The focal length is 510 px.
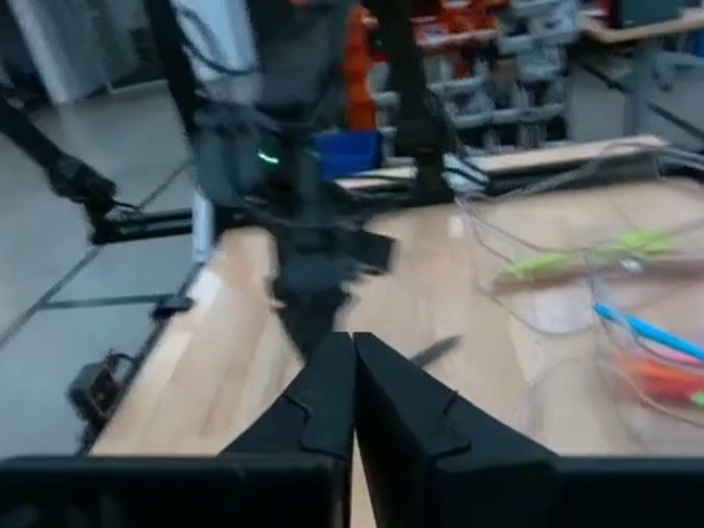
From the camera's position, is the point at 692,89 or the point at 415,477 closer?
the point at 415,477

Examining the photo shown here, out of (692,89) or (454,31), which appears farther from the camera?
(692,89)

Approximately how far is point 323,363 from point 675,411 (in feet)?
1.469

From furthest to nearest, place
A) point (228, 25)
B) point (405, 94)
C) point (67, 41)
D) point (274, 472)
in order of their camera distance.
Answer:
point (67, 41)
point (228, 25)
point (405, 94)
point (274, 472)

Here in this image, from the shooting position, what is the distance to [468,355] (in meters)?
0.523

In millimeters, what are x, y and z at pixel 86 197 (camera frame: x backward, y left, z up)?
(-860, 480, 121)

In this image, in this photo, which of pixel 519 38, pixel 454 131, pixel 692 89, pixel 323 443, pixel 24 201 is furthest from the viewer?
pixel 24 201

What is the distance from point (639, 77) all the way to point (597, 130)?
54.9 centimetres

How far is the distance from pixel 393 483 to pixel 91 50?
631.9cm

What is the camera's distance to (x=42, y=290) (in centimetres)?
260.8

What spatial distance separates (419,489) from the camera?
6.4cm

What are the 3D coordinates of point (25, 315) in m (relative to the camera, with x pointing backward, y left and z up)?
(-2.407, 1.680, -0.264)

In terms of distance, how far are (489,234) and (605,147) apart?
0.329 m

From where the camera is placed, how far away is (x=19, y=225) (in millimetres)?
3569

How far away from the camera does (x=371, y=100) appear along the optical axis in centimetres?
268.4

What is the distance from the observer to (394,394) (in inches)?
2.98

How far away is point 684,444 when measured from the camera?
1.335 feet

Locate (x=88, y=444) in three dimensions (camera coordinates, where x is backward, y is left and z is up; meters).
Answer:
(-0.480, 0.268, -0.183)

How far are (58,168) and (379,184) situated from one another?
0.559 metres

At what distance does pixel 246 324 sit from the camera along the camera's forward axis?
2.043 ft

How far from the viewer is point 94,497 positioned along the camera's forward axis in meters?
0.033

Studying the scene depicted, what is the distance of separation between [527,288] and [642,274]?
0.121 metres

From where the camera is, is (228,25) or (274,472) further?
(228,25)
